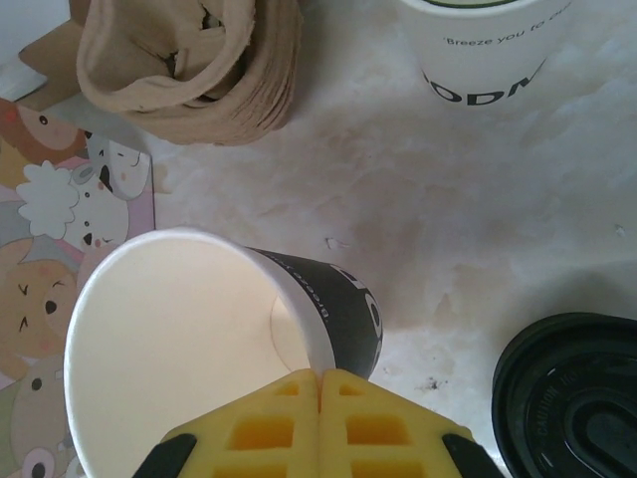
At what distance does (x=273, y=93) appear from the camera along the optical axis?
8.08 inches

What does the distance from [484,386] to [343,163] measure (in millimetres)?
154

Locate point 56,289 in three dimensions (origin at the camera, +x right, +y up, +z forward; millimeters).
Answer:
(-147, -26, 218)

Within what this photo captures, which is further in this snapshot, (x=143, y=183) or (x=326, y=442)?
(x=143, y=183)

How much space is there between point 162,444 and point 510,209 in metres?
0.208

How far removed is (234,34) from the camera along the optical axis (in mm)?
174

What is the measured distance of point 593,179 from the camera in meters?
0.203

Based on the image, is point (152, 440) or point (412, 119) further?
point (412, 119)

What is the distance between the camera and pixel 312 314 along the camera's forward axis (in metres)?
0.101

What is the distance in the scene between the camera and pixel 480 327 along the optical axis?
8.48 inches

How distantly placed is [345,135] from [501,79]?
0.324ft

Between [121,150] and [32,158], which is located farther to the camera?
[121,150]

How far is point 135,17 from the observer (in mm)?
220

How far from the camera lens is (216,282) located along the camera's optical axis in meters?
0.150

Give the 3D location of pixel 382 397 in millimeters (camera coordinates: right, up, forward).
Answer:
(12, -30, 76)

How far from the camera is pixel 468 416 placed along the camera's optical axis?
213 millimetres

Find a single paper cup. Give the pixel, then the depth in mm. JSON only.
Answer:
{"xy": [169, 349], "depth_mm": 146}

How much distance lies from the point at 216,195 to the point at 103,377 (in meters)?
0.176
